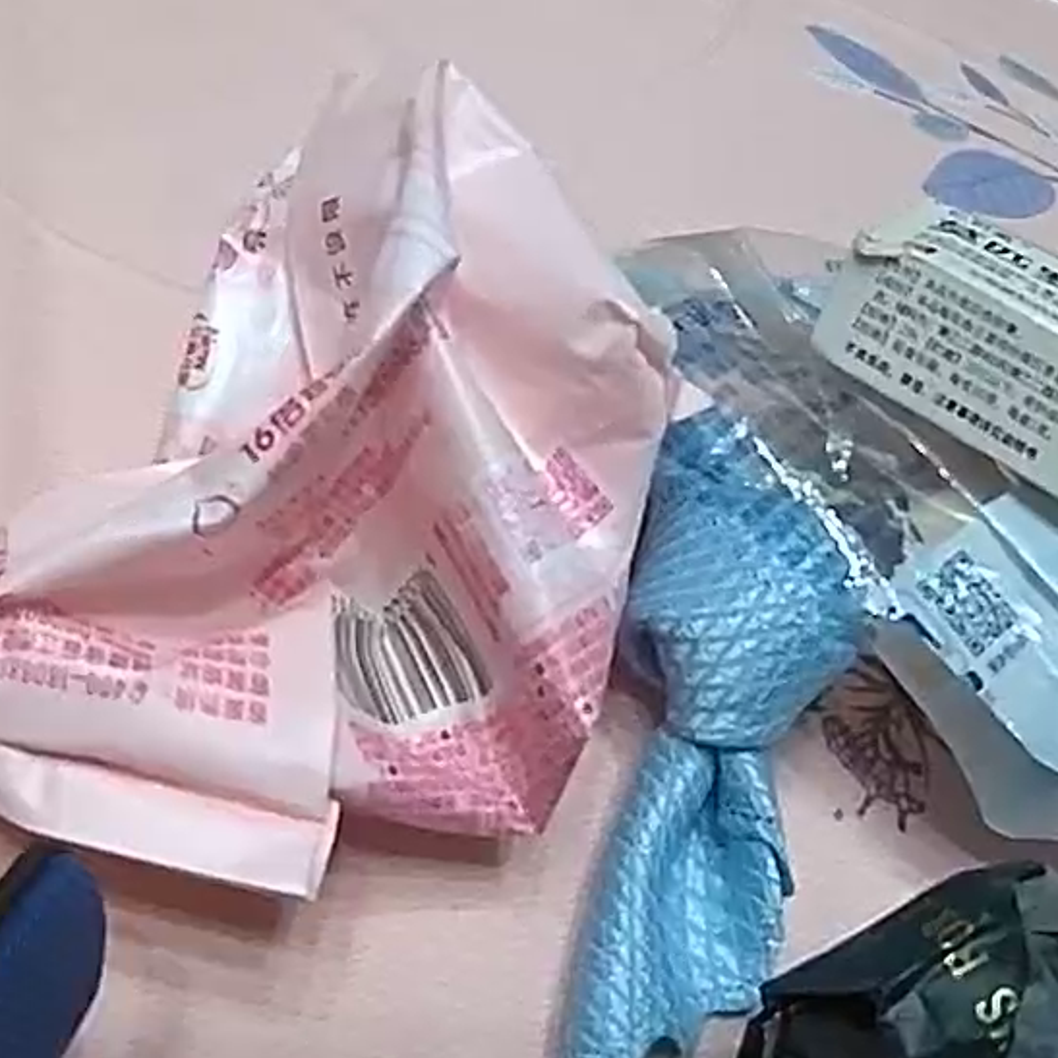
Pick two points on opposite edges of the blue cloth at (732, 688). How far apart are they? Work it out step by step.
Real size ≈ 8.6 cm
Edge pixels: (681, 1051), (765, 463)
Apparent size = sqrt((765 - 681)^2 + (1051 - 463)^2) = 594 px
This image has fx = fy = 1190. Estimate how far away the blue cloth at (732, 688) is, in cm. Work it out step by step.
Distance from the camera = focal length * real size / apparent size = 1190 * 8.6 / 594 = 17.2 cm
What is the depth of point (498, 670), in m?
0.151
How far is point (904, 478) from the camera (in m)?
0.180
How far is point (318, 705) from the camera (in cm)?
13.8
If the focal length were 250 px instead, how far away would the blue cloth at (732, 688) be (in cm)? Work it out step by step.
Distance from the camera = focal length * real size / apparent size = 250 * 8.6 / 594 = 3.6 cm
